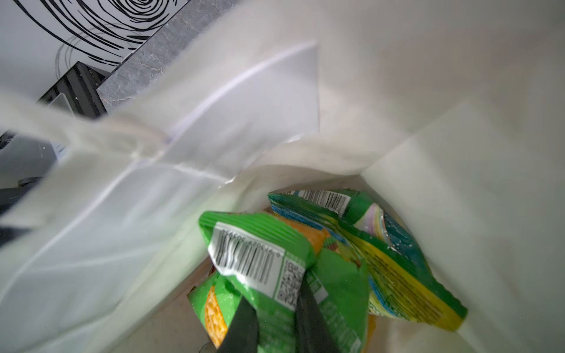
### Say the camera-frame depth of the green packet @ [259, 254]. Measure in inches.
~3 in

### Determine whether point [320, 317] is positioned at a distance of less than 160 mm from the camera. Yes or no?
Yes

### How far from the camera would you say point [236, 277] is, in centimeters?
~7 cm

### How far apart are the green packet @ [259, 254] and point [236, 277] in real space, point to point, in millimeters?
~11 mm

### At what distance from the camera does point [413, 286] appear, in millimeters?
~109 mm

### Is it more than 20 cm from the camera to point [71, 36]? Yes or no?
Yes

